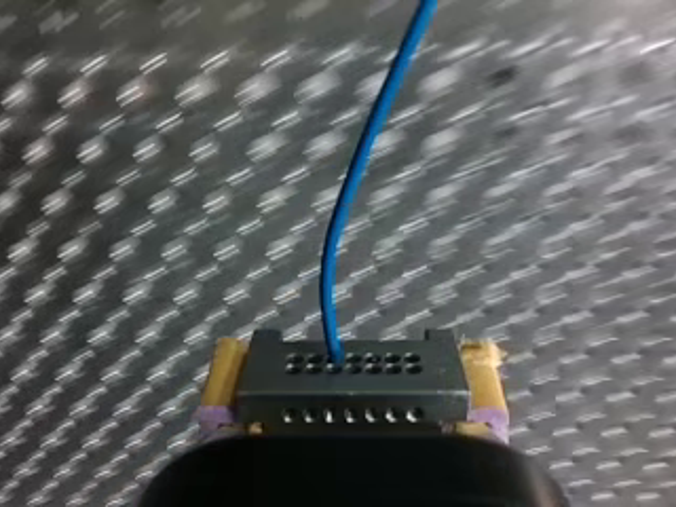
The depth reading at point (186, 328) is 0.256 m.
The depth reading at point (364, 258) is 0.236 m.
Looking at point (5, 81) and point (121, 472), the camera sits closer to point (5, 81).
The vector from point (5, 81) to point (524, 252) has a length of 0.187 m.
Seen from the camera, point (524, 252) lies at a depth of 0.230 m.
